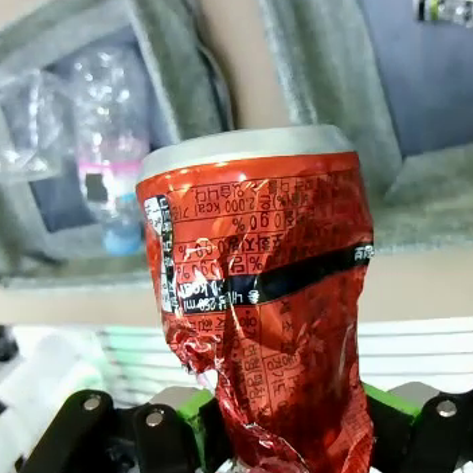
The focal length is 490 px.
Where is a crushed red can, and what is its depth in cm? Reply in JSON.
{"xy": [260, 233], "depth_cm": 9.7}
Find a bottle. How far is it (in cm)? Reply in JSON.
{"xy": [109, 79], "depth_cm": 37.8}
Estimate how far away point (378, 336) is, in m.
0.606
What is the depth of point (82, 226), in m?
0.475
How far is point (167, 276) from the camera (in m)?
0.101
